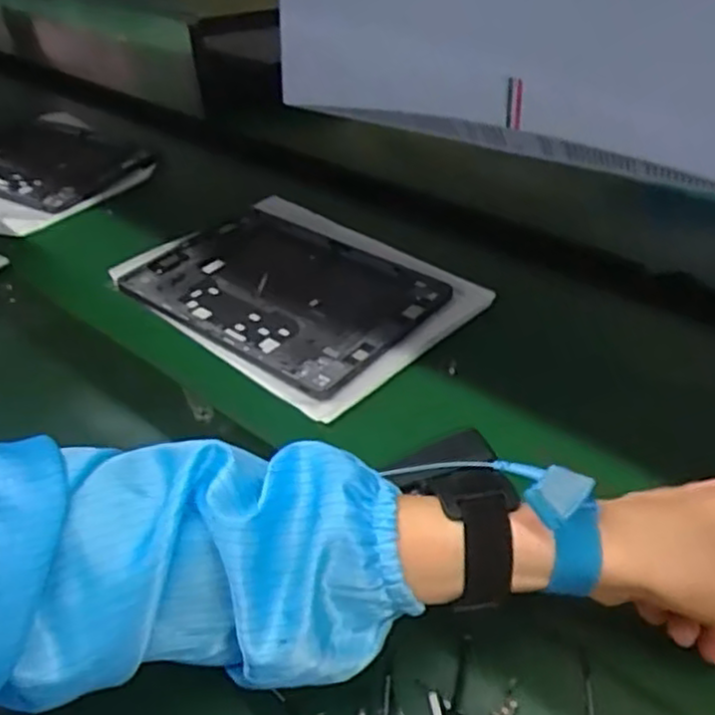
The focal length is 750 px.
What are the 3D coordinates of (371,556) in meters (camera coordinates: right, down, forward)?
(0.006, 0.086, 0.323)

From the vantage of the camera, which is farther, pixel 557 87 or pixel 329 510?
pixel 557 87

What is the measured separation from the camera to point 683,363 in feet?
1.879

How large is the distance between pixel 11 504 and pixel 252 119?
67.8 cm

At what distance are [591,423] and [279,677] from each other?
0.342 meters

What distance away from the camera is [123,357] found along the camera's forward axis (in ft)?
1.920

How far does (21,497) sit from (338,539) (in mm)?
130

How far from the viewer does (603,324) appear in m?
0.611

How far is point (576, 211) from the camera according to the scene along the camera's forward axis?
83.3 cm

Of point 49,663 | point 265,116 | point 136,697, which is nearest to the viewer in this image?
point 49,663

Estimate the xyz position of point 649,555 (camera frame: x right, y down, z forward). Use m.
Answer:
(0.127, 0.086, 0.325)

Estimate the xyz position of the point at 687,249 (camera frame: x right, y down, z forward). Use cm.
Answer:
(36.9, -12.1, 83.6)

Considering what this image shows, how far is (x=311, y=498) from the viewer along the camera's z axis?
33.1 centimetres

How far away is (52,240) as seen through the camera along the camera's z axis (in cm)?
75.3

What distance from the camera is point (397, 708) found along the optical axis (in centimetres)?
36.0

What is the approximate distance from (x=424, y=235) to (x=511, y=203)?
176 millimetres

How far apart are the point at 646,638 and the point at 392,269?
1.211ft

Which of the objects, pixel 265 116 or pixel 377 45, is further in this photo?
pixel 265 116

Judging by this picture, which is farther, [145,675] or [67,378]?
[67,378]

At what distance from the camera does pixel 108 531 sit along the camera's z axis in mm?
313

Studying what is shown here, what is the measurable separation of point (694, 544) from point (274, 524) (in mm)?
188

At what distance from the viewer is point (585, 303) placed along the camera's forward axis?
625 mm

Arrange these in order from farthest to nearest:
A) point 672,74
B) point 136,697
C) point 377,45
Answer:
point 377,45 > point 672,74 > point 136,697
